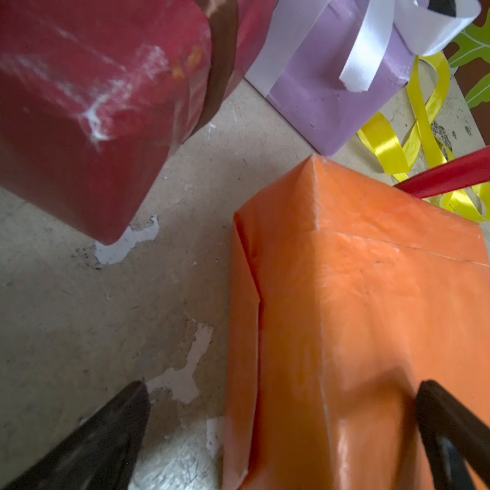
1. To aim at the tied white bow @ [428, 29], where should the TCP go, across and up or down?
0.08 m right and 0.12 m up, roughly.
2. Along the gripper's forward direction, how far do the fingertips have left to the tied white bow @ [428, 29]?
About 0.12 m.
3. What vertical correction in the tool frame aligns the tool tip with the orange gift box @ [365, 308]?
The orange gift box @ [365, 308] is 0.02 m up.
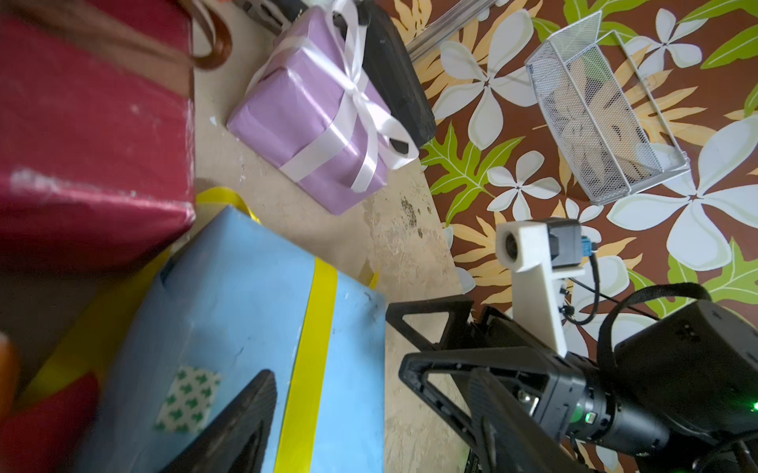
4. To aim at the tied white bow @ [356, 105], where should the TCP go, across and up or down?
0.02 m left and 0.08 m up, roughly.
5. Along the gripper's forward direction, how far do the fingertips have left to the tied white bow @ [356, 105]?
About 0.21 m.
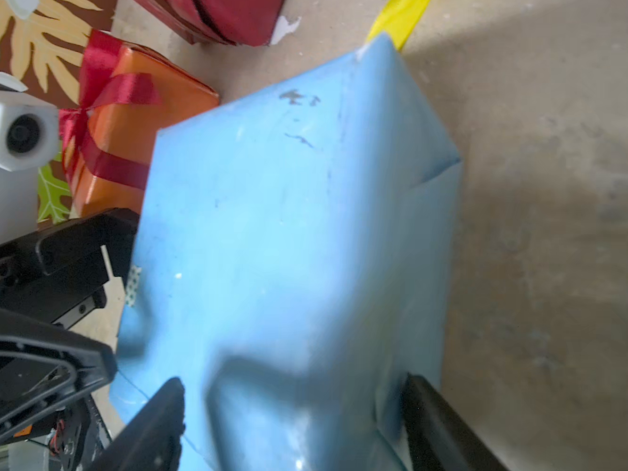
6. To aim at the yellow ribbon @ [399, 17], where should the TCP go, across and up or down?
0.05 m right and 0.10 m up, roughly.
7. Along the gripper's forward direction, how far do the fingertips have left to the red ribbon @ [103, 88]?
About 0.20 m.
